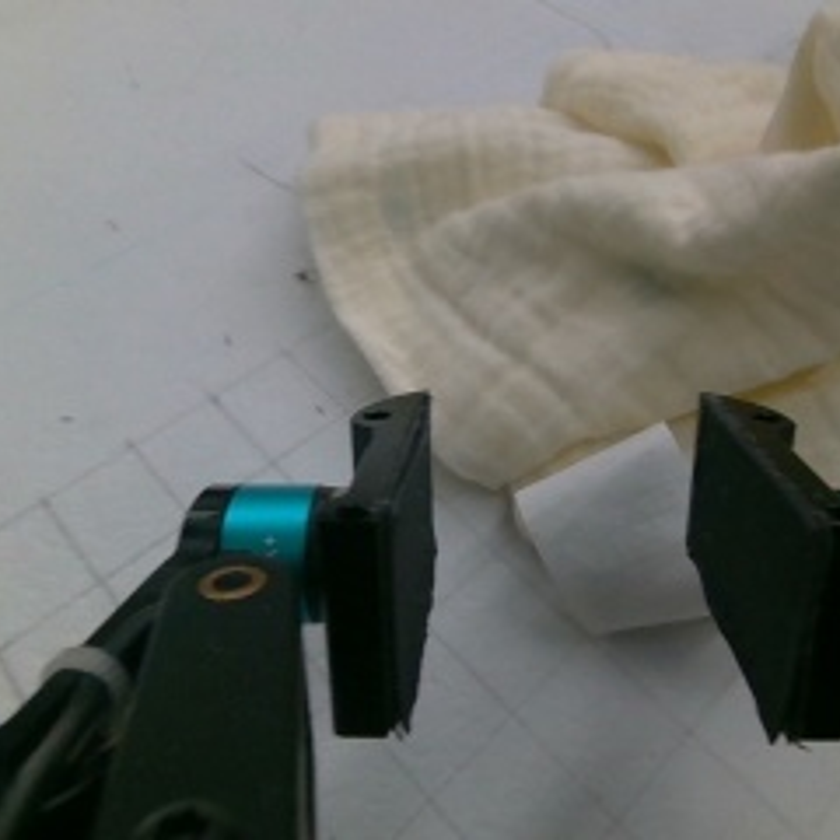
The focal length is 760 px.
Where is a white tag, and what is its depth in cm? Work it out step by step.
Pixel: (614, 540)
Edges: (588, 460), (664, 626)
Apparent size = sqrt((664 - 588)^2 + (626 - 460)^2) = 183 px
Physical size: about 3.3 cm
Distance from the camera = focal length * physical size / apparent size = 760 * 3.3 / 183 = 13.7 cm
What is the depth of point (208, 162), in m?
0.22
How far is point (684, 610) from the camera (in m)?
0.13
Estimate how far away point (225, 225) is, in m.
0.21
